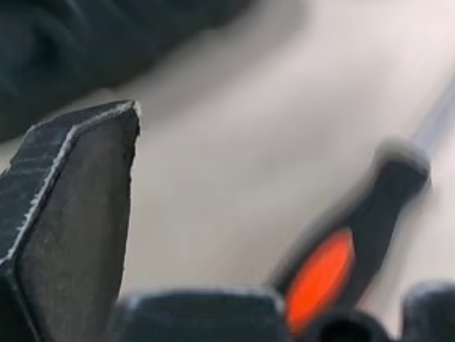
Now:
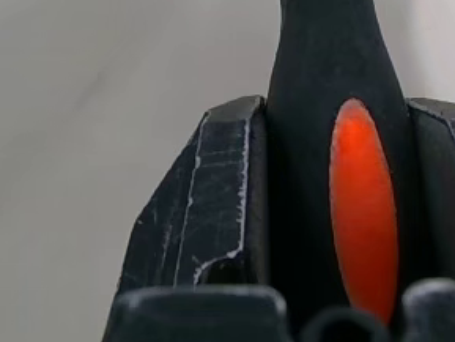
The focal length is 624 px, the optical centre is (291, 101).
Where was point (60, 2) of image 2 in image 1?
[252, 123]
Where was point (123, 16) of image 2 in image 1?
[287, 139]
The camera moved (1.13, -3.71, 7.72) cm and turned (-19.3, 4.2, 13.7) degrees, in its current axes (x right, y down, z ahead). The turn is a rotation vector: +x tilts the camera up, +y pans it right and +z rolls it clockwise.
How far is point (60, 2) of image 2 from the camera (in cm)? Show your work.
Same point in image 1: (252, 123)
Lens distortion: small
Corrected for the turn = (252, 123) rotated by (19.3, -4.2, -13.7) degrees = (184, -77)
Shift in x = 184 - 60 = 124 px
Pixels from centre = 184 - 291 = -107 px
Depth = (focal length * move right - pixels from centre * move ahead) / shift = (624 * 1.13 - (-107) * 7.72) / 124 = (705.12 - (-826.04)) / 124 = 1531.16 / 124 = 12.3 cm
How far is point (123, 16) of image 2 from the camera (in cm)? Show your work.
Same point in image 1: (287, 139)
Lens distortion: small
Corrected for the turn = (287, 139) rotated by (19.3, -4.2, -13.7) degrees = (224, -68)
Shift in x = 224 - 123 = 101 px
Pixels from centre = 224 - 291 = -67 px
Depth = (focal length * move right - pixels from centre * move ahead) / shift = (624 * 1.13 - (-67) * 7.72) / 101 = (705.12 - (-517.24)) / 101 = 1222.36 / 101 = 12.1 cm
